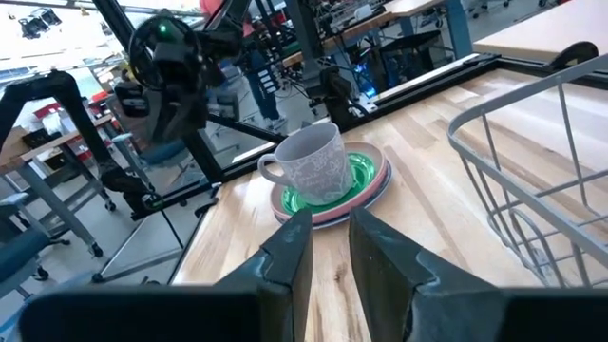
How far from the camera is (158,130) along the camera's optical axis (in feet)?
1.411

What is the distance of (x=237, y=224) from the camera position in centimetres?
58.5

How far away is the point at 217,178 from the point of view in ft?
2.673

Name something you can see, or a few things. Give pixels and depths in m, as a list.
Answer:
- grey cup (310,163): 0.417 m
- green plate (358,180): 0.476 m

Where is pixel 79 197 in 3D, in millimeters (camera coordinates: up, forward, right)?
(-292, 3390, -2469)

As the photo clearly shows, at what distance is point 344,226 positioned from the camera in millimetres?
439

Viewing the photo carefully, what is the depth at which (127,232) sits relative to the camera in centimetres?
302.0

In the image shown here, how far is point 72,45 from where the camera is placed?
4.102 m

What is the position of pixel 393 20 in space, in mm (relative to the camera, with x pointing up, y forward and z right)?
(969, 1989, 583)

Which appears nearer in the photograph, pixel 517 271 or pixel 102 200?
pixel 517 271

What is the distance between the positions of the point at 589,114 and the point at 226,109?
0.524 m

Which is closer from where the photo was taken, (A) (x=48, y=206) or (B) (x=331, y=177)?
(B) (x=331, y=177)

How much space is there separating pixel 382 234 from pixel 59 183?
4.019 meters

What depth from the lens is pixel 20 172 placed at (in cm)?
261.3

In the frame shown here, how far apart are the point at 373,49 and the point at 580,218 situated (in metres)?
2.589

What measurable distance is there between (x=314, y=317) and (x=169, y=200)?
25.30 inches

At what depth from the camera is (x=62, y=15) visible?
402.9 centimetres
